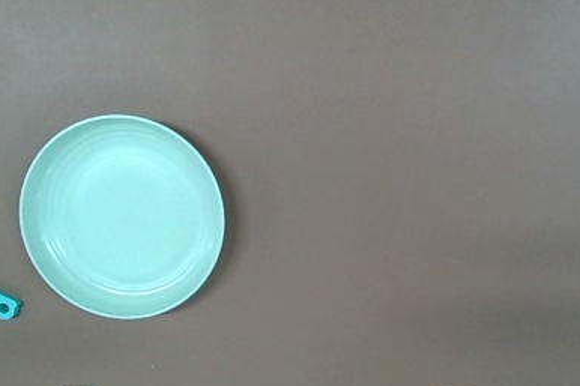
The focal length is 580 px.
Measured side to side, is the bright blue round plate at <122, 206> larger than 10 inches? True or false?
false
